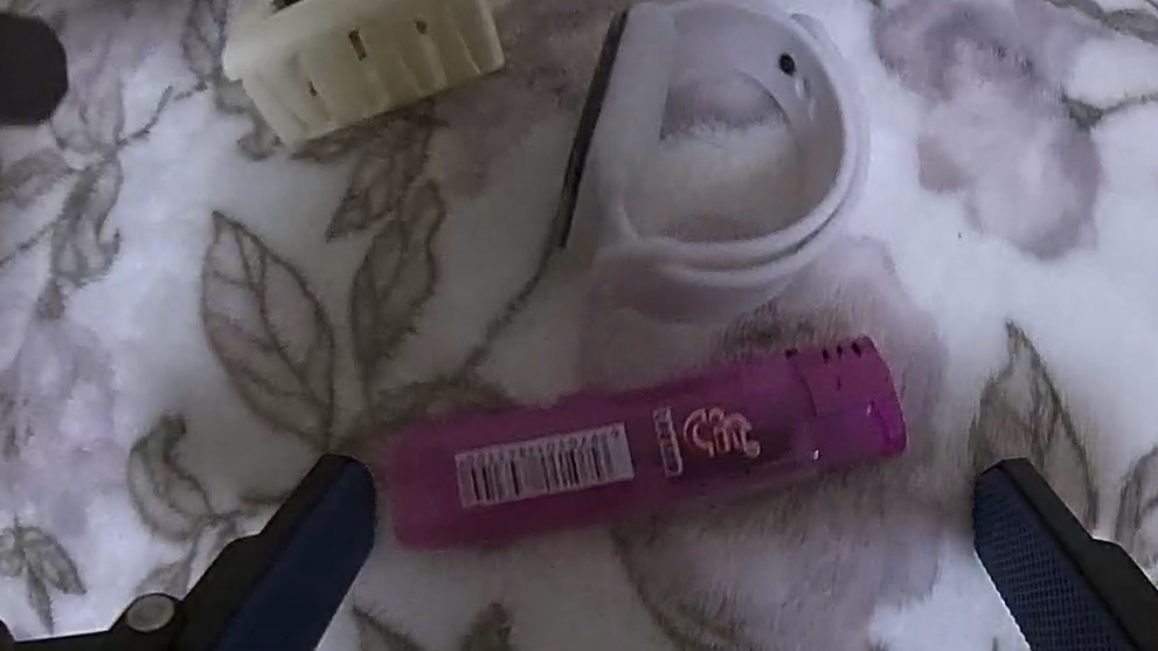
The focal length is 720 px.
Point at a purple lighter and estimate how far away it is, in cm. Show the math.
Position in the image: (644, 450)
Opposite edges: (629, 390), (653, 512)
Size in the image = √((653 - 629)² + (512 - 390)²) = 124 px
Real size ≈ 1.9 cm
Distance from the camera = focal length · real size / size in the image = 720 · 1.9 / 124 = 11.0 cm
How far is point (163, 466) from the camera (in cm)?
11.1
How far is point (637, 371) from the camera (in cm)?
11.9
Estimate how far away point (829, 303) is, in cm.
12.3
